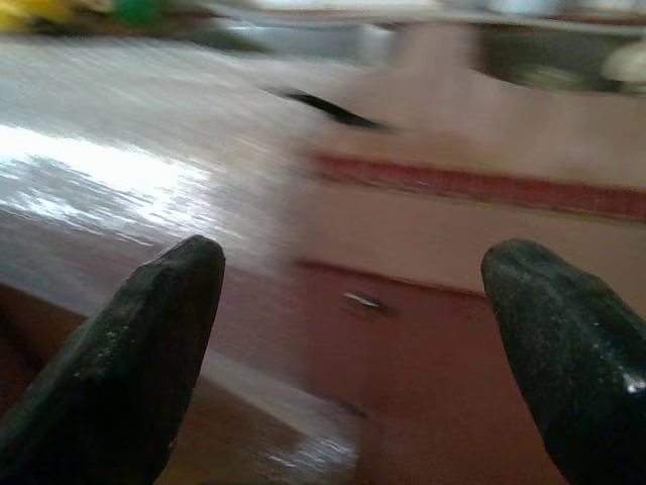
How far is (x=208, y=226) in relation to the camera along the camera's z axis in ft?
0.804

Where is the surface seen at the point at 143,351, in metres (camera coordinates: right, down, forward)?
(-0.027, 0.017, 0.062)

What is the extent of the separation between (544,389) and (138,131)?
261 millimetres

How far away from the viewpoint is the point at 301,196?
23.2 cm

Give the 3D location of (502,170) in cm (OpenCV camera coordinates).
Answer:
(9.8, -3.5, 21.8)

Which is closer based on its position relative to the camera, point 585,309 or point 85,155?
point 585,309

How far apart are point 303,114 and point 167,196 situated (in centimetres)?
10.0

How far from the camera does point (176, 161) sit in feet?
0.809

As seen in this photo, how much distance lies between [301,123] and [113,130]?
124mm

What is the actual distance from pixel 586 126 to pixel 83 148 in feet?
1.074

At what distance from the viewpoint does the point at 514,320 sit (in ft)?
0.278

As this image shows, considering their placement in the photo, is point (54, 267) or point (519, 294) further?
point (54, 267)

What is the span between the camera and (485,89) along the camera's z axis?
330mm

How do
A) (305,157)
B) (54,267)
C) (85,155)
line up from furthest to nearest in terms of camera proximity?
(54,267) → (85,155) → (305,157)

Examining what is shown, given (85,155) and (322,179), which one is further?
(85,155)

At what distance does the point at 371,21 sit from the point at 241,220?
52.1cm

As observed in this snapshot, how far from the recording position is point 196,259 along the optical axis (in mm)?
85

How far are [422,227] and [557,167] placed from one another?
0.078m

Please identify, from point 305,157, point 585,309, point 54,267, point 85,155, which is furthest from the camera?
point 54,267

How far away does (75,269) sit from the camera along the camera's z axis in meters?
0.333

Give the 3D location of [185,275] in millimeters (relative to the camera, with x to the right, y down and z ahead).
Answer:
(-26, 7, 77)

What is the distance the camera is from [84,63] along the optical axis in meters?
0.364

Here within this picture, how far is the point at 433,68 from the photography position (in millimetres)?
388
